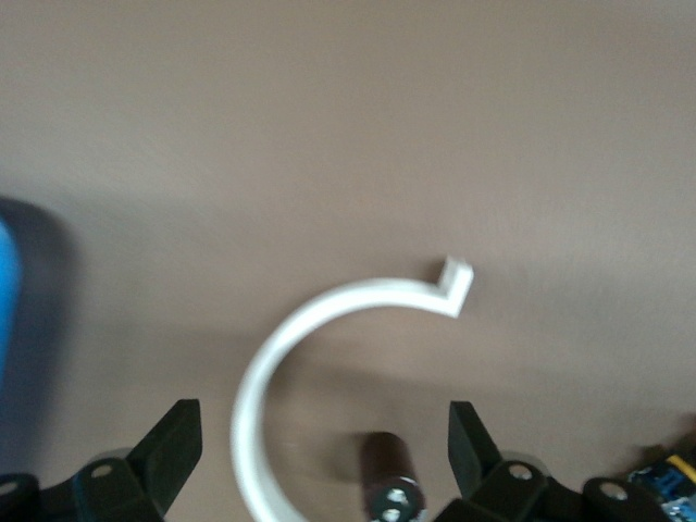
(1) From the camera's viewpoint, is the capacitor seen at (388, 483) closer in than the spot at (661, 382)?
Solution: Yes
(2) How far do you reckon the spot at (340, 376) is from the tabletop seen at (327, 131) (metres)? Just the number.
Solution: 0.133
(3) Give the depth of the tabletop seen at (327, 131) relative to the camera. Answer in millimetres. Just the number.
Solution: 223
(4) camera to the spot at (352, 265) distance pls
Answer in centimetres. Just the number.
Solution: 22.8
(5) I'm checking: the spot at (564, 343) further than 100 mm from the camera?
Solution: Yes
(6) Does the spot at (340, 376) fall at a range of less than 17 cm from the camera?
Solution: No
